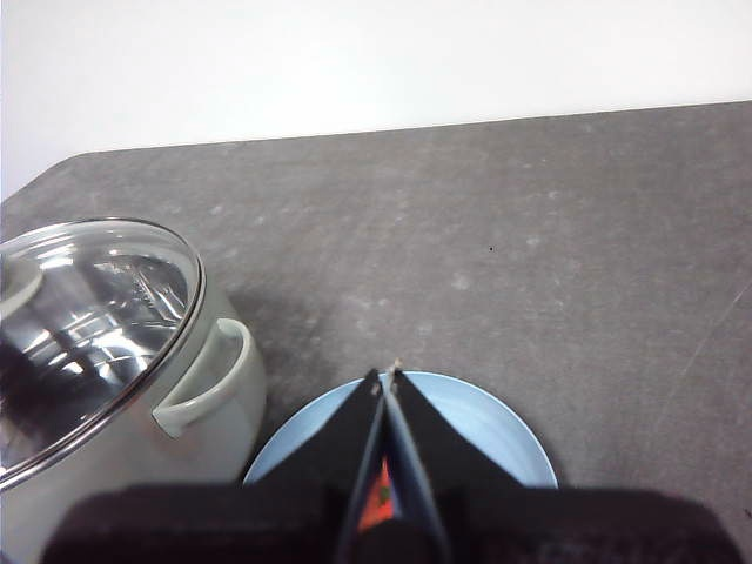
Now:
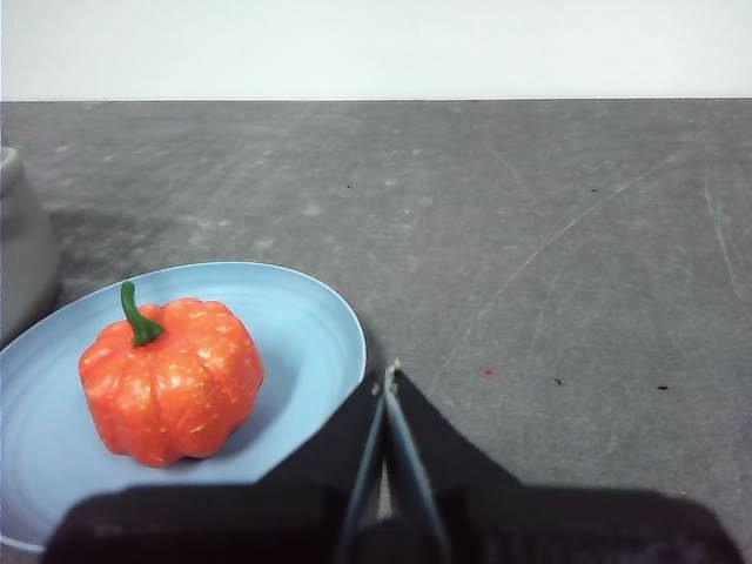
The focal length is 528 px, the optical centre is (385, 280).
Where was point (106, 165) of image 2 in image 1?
[261, 229]
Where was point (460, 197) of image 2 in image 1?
[610, 261]
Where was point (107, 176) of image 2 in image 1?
[265, 244]
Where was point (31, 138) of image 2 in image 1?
[186, 196]
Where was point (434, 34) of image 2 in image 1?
[559, 50]
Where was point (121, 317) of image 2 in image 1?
hidden
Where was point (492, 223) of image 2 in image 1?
[652, 298]
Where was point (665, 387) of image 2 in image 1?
out of view
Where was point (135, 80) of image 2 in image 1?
[263, 121]
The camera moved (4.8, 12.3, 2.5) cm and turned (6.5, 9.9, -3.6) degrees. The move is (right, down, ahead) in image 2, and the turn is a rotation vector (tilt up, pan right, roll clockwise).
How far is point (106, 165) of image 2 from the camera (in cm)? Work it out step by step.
In image 1: (261, 229)
Lens distortion: small
With the camera's turn undone = (261, 229) rotated by (-6.5, -9.9, 3.6) degrees = (162, 277)
Parallax in y = 277 - 165 = 112 px
Pixels from centre = 277 - 280 = -3 px
Depth = (focal length × move down - pixels from centre × move ahead) / parallax = (528 × 12.3 - (-3) × 2.5) / 112 = (6494.4 - (-7.5)) / 112 = 6501.9 / 112 = 58.1 cm
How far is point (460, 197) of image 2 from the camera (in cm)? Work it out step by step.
In image 1: (610, 261)
Lens distortion: small
With the camera's turn undone = (610, 261) rotated by (-6.5, -9.9, 3.6) degrees = (508, 331)
Parallax in y = 331 - 197 = 134 px
Pixels from centre = 331 - 280 = 51 px
Depth = (focal length × move down - pixels from centre × move ahead) / parallax = (528 × 12.3 - 51 × 2.5) / 134 = (6494.4 - 127.5) / 134 = 6366.9 / 134 = 47.5 cm
